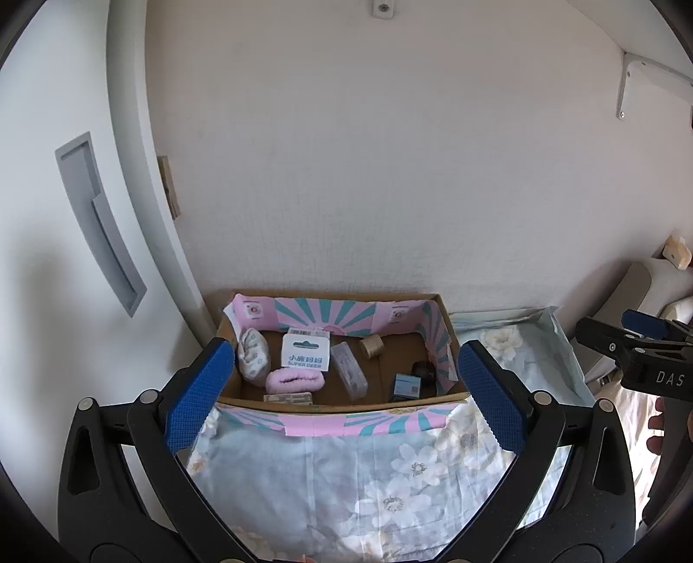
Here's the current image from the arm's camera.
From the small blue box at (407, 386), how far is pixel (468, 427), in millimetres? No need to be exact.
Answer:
131
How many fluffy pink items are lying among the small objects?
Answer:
One
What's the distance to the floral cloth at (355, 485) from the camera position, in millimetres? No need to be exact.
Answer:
287
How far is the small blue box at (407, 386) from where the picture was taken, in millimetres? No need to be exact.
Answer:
391
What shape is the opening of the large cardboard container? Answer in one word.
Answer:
Rectangular
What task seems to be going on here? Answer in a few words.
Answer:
Picking or sorting small items
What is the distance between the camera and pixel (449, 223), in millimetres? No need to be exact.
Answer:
373
